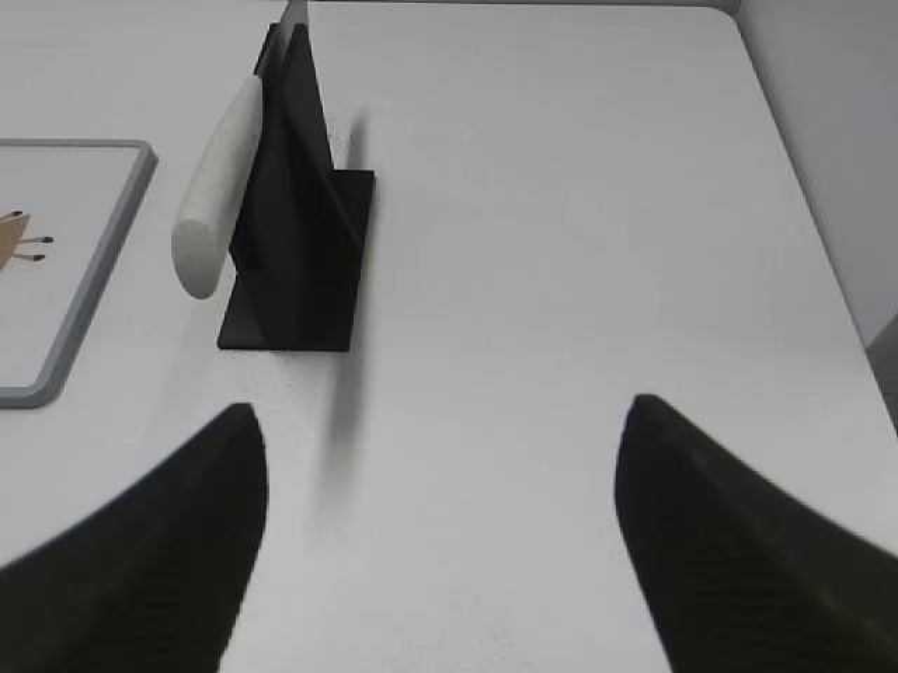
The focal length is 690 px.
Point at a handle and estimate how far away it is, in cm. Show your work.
Location: (218, 184)
Edges: (192, 176), (245, 192)
Apparent size = sqrt((245 - 192)^2 + (192 - 176)^2) = 55 px
Actual size: about 2.3 cm
Distance from the camera = focal length * actual size / apparent size = 690 * 2.3 / 55 = 28.9 cm
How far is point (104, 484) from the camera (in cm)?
36.2
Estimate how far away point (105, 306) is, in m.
0.433
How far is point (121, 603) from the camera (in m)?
0.069
